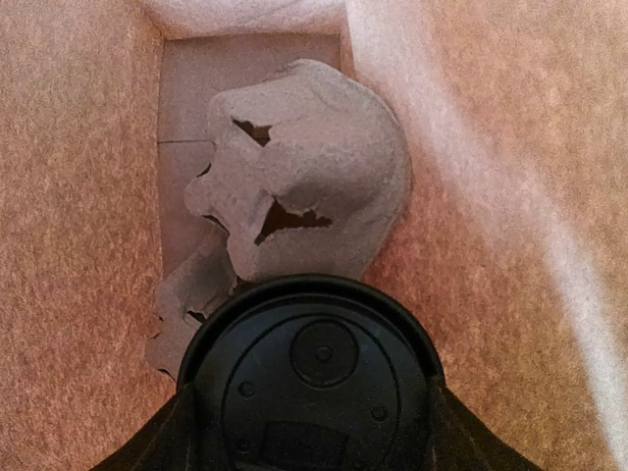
Q: Could you check if the takeout coffee at pixel (320,364) is closer to the camera than 2 inches?
A) Yes
B) No
A: B
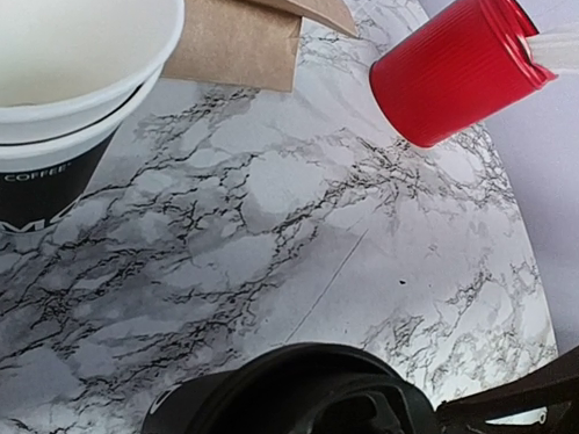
Q: Could you check if the lid at pixel (292,425) is closer to the camera than 5 inches?
A) Yes
B) No
A: A
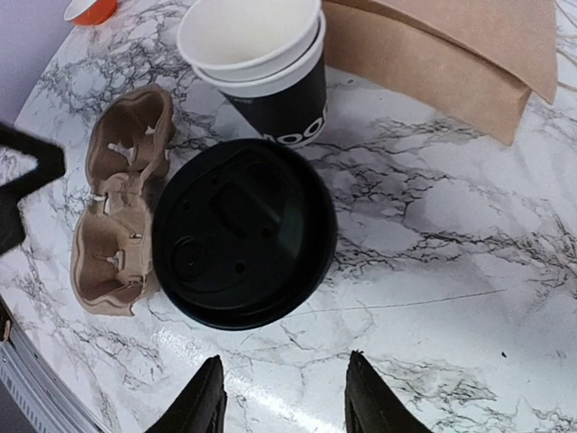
Q: Could you check if the spot at (227,170) is closer to the camera than 7 inches?
A) Yes
B) No
A: A
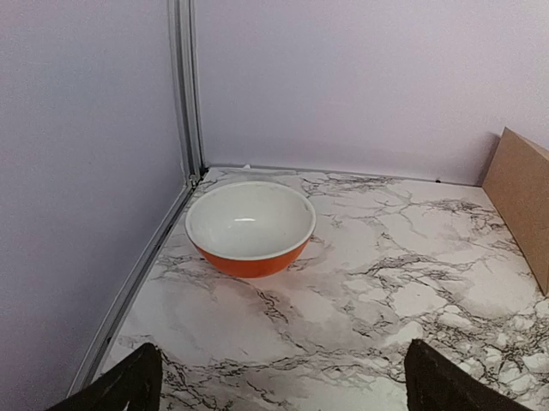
Q: Could you check if the orange bowl at pixel (250,226) is closer to the camera than 5 inches?
A) Yes
B) No
A: B
